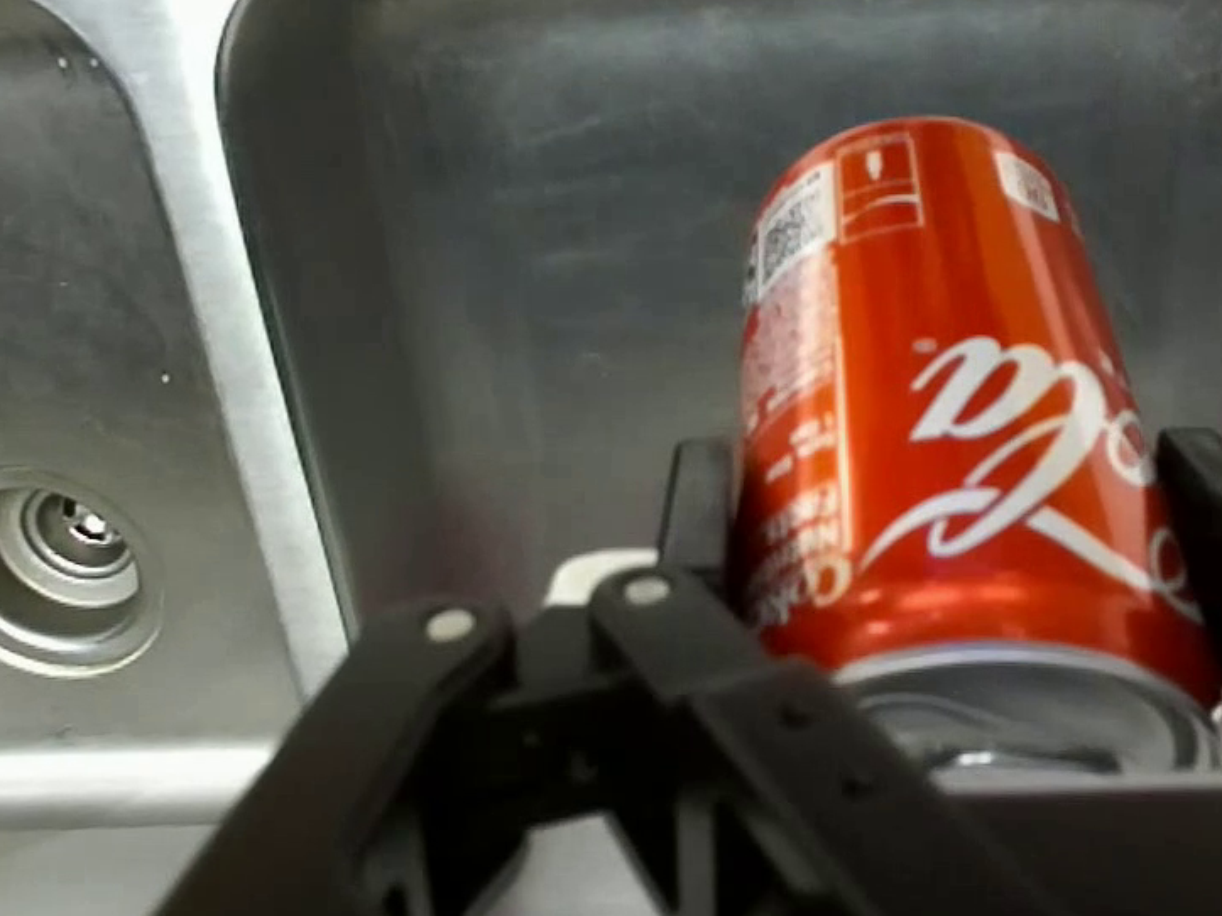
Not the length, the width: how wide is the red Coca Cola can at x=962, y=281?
Best guess: 4.8 cm.
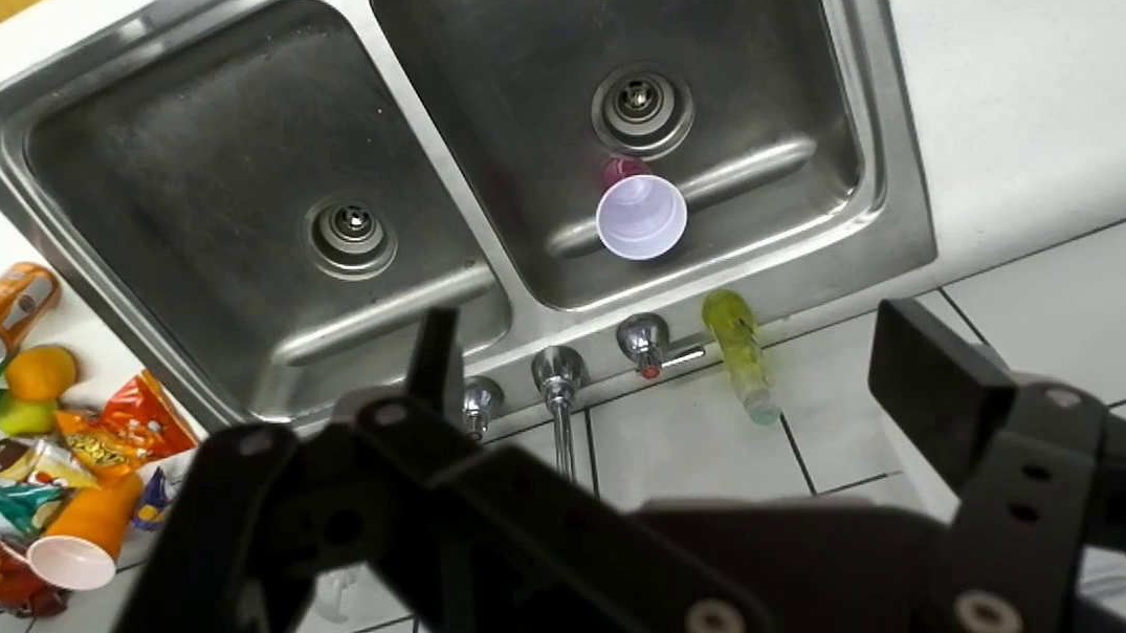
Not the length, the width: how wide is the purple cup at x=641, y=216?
Best guess: 9.4 cm.
